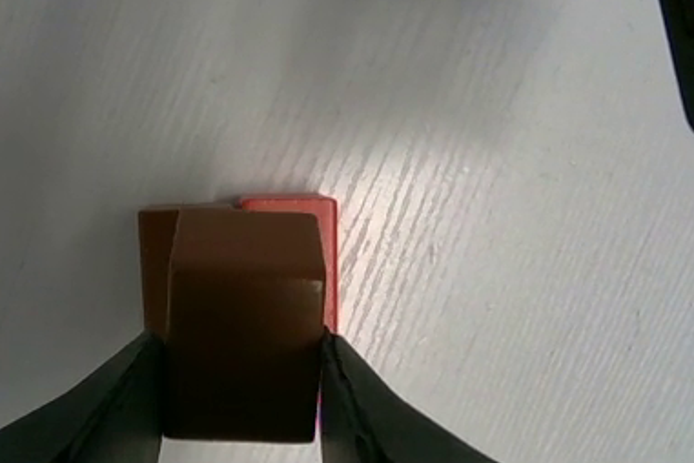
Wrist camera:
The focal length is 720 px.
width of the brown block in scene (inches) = 1.2
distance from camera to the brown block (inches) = 5.4
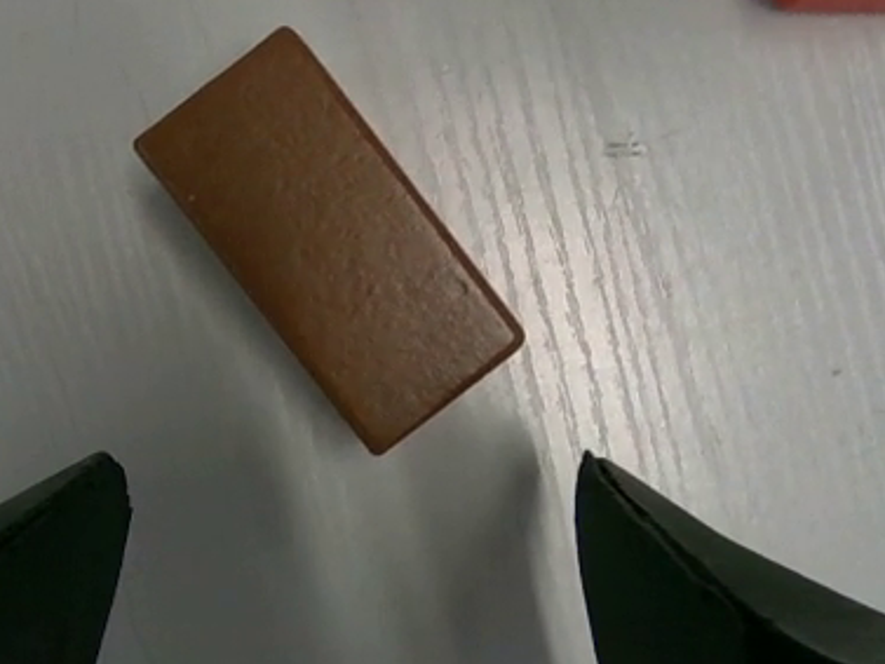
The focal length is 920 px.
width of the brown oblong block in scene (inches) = 1.1
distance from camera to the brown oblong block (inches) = 5.4
